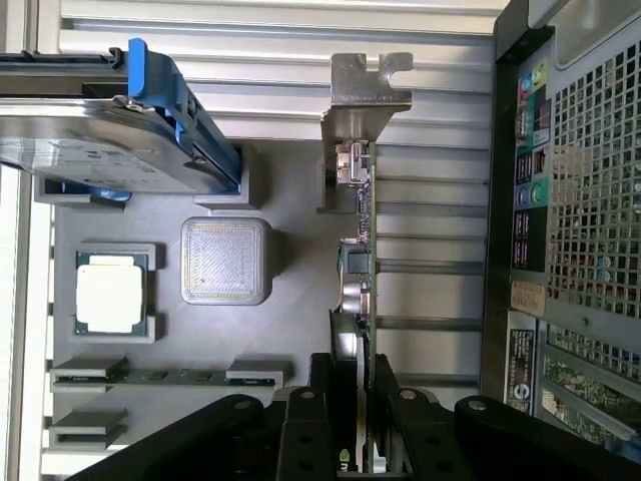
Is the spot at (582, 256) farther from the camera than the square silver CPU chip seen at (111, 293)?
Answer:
No
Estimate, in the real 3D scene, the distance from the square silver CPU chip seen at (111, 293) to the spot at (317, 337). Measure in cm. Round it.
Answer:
14 centimeters
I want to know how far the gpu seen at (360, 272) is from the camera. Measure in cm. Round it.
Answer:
16 centimeters
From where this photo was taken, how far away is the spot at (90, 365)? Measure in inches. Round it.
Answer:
10 inches
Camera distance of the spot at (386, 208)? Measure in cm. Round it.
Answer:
27 centimeters
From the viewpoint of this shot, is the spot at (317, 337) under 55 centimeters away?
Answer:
Yes
